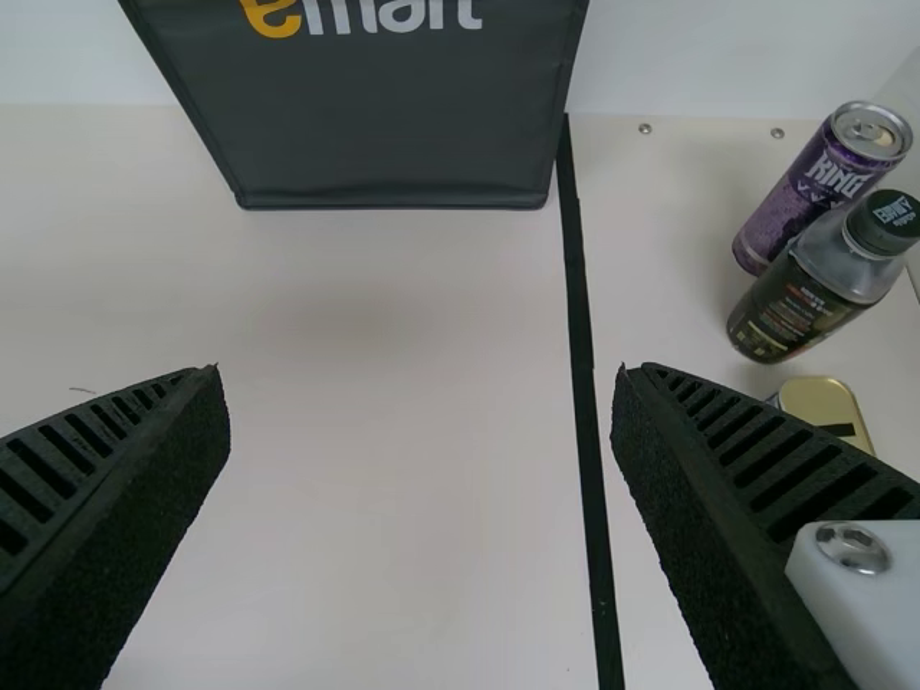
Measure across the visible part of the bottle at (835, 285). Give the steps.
True size ≈ 6.4 cm
Opposite edges: (796, 239), (860, 313)
Size in pixels = √((860 - 796)² + (313 - 239)²) = 98 px
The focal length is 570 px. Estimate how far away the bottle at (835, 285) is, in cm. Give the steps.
Distance = focal length × true size / size in pixels = 570 × 6.4 / 98 = 37.2 cm
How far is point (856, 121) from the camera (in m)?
0.388
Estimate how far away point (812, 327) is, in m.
0.403
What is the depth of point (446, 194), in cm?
52.3
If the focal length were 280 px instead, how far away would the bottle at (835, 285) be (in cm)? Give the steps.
Distance = focal length × true size / size in pixels = 280 × 6.4 / 98 = 18.3 cm
